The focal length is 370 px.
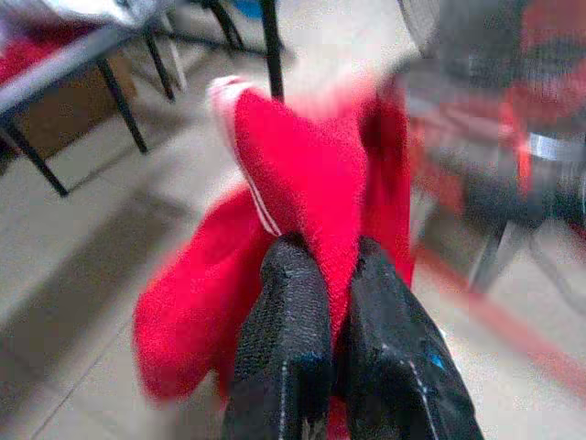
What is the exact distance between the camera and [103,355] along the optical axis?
0.880 meters

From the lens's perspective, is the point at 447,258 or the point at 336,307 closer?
the point at 336,307

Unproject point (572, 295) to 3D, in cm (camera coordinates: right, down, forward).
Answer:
(69.3, 18.5, 91.6)

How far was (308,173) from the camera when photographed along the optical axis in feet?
0.275

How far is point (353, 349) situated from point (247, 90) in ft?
0.245

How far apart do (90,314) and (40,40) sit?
0.763m

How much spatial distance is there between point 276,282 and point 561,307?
1.080 meters

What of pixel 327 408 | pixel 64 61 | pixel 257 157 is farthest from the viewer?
pixel 64 61

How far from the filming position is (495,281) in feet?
3.086

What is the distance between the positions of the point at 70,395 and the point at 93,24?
817 mm

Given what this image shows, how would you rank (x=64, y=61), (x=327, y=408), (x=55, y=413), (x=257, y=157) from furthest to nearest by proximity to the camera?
(x=55, y=413)
(x=64, y=61)
(x=257, y=157)
(x=327, y=408)

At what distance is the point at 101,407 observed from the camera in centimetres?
82.5

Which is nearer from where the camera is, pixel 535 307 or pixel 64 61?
pixel 64 61

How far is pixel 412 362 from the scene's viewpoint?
5.7 cm

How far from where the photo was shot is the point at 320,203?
77 millimetres

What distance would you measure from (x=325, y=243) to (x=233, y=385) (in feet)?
0.097

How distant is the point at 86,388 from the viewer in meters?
0.846

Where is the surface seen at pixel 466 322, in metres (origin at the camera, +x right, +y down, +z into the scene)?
(0.411, 0.241, 0.882)

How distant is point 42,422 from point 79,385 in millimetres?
94

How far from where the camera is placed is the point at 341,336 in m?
0.067

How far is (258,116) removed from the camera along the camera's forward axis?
97 mm

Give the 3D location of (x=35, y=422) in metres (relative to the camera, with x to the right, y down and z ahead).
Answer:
(-0.571, 0.441, 0.814)

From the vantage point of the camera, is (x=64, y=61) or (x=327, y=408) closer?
(x=327, y=408)
